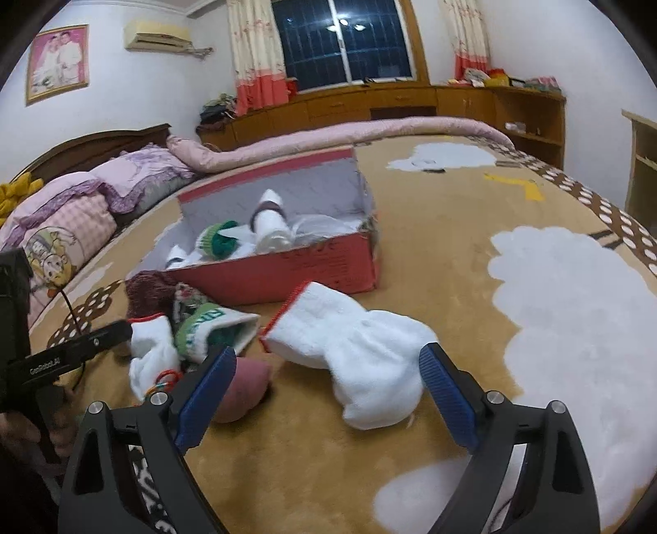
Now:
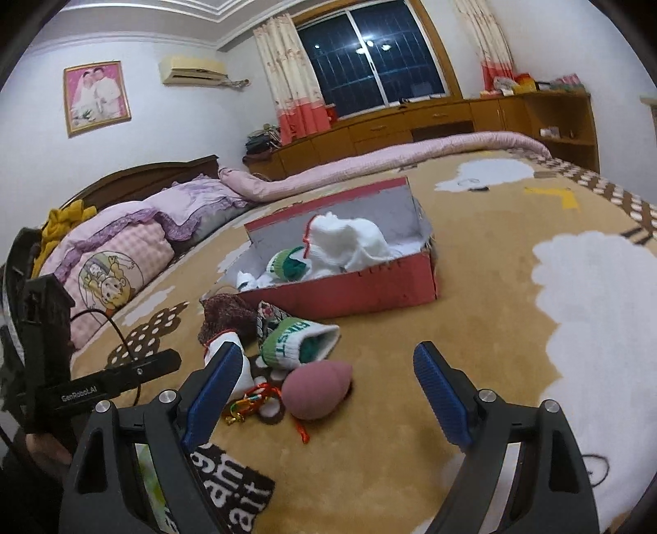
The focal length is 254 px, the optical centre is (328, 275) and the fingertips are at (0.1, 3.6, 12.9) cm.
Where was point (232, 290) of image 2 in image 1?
[157, 269]
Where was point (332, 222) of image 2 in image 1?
[268, 196]
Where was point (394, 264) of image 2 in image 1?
[325, 246]
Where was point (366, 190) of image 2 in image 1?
[307, 162]
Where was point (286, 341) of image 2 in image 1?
[195, 332]
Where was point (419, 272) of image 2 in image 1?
[355, 255]
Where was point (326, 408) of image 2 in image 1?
[240, 413]
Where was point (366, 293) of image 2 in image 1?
[293, 276]
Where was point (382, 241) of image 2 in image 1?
[319, 218]
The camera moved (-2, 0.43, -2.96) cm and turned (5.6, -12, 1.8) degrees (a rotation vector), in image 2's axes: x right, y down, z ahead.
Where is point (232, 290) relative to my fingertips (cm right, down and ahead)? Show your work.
Match in image 1: (157, 269)
Lens distortion: too large to triangulate
Estimated depth ≈ 31.3 cm
Right of the camera ≈ -12.5 cm
Down from the camera ≈ 1.9 cm
From the fingertips = (right, down, depth) − fingertips = (-12.5, 1.9, 31.3) − (0.1, 3.6, 12.9) = (-12.6, -1.7, 18.4) cm
Would the fingertips close on that exact spot? no
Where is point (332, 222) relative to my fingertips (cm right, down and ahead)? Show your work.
Match in image 1: (268, 196)
Lens distortion: too large to triangulate
Estimated depth ≈ 23.9 cm
Right of the camera = (x − centre x) × depth / focal length = (332 − 328) × 23.9 / 254 = 0.4 cm
Down from the camera = (y − centre y) × depth / focal length = (222 − 275) × 23.9 / 254 = -5.0 cm
From the fingertips = (right, down, depth) − fingertips = (0.4, -5.0, 23.9) − (0.1, 3.6, 12.9) = (0.3, -8.6, 11.0) cm
Would the fingertips close on that exact spot? no
